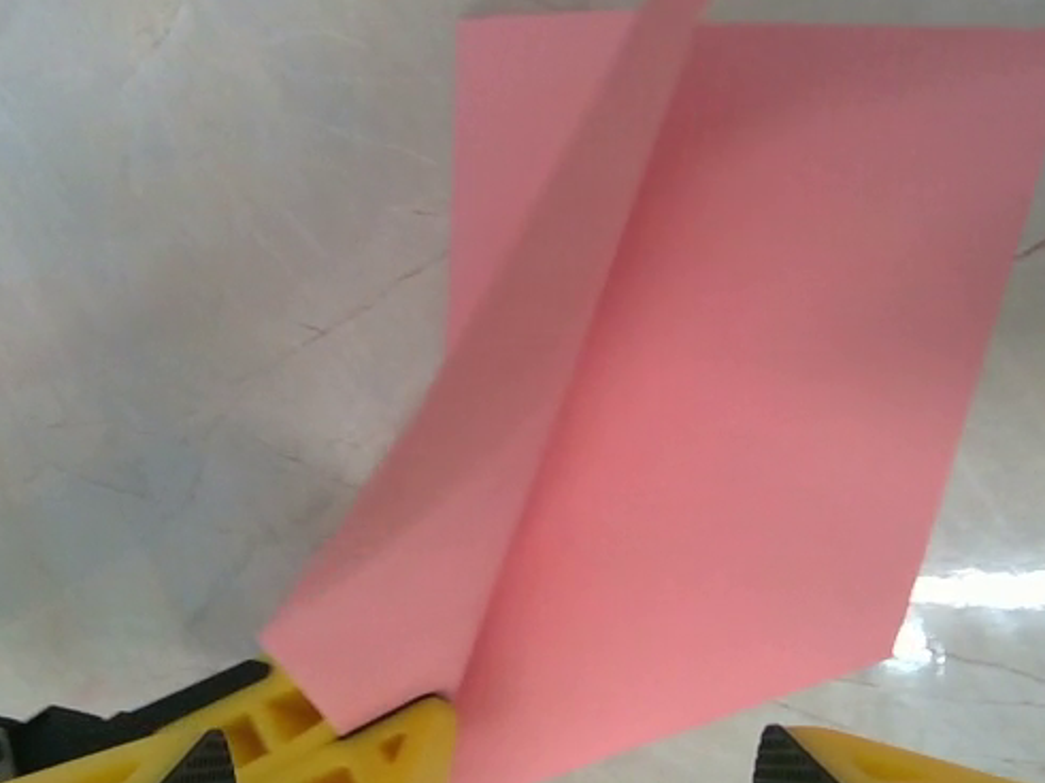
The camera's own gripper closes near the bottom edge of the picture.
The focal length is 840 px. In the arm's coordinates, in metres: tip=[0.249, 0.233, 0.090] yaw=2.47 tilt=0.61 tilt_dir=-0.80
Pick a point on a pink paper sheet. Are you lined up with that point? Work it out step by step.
Pink paper sheet: pixel (714, 550)
Going straight down, the gripper lands at: (738, 509)
Error right in the picture ≈ -0.003 m
Error up in the picture ≈ -0.010 m
Picture right, in the arm's axes = (cos(yaw), sin(yaw)) = (cos(2.47), sin(2.47)) = (-0.783, 0.622)
Picture up, in the arm's axes = (-sin(yaw), cos(yaw)) = (-0.622, -0.783)
Move = error right * picture right + error up * picture up = -0.003 * (-0.783, 0.622) + (-0.010) * (-0.622, -0.783) = (0.009, 0.006) m
Target = tip + move = (0.249, 0.233) + (0.009, 0.006) = (0.258, 0.239) m
Length of the move = sqrt(0.009^2 + 0.006^2) = 0.011 m
Lined up (within 0.02 m)? 0.011 < 0.02, so yes
